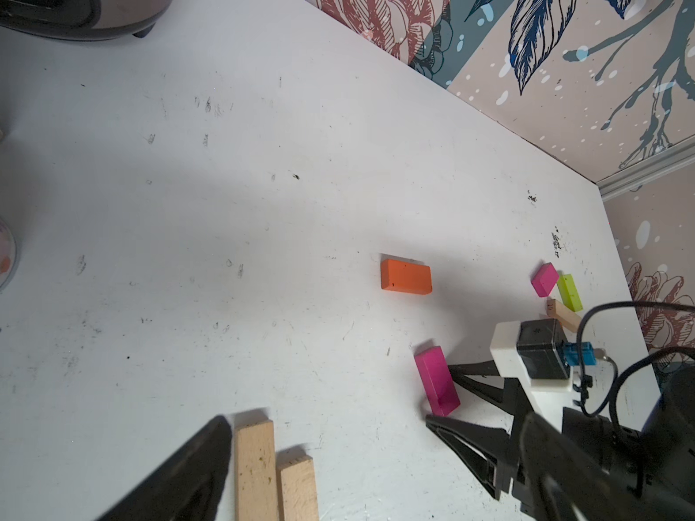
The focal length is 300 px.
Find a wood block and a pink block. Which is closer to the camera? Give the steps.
Wood block: pixel (257, 504), depth: about 19.9 cm
Pink block: pixel (443, 398), depth: about 30.4 cm
Compare the depths: 19.9 < 30.4
Answer: wood block
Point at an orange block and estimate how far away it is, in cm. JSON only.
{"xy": [404, 276], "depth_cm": 32.2}
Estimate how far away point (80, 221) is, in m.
0.205
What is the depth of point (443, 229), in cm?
40.4
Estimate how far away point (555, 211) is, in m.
0.601
